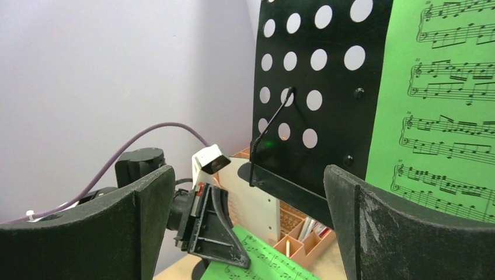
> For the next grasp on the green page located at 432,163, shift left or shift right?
right
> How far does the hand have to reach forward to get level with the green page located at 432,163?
2.3 centimeters
